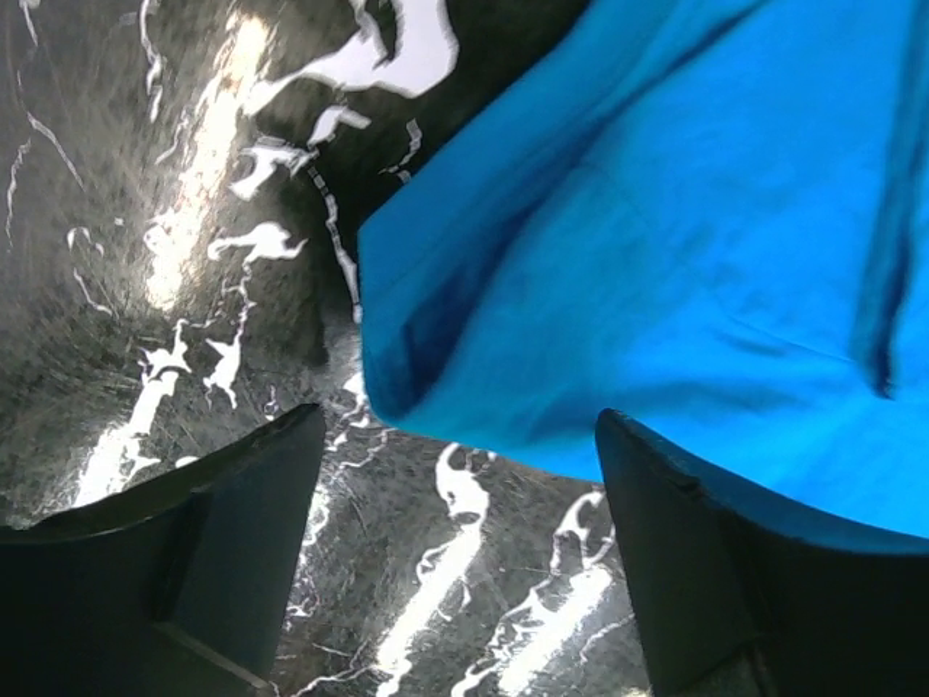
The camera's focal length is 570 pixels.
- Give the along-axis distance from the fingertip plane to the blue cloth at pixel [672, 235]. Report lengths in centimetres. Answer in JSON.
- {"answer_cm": 3.9}
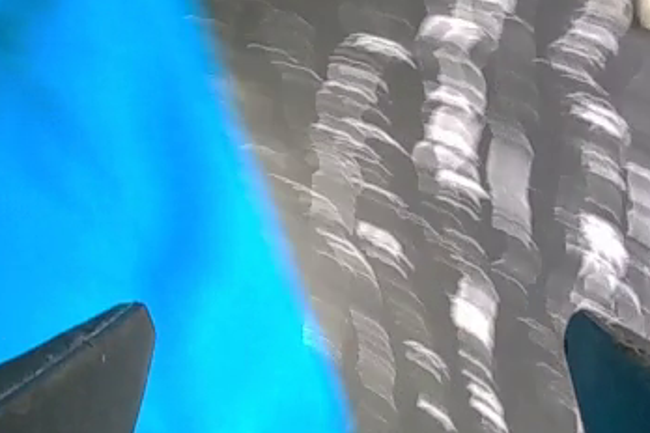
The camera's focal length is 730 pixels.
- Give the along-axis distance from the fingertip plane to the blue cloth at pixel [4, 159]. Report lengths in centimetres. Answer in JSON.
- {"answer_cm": 6.0}
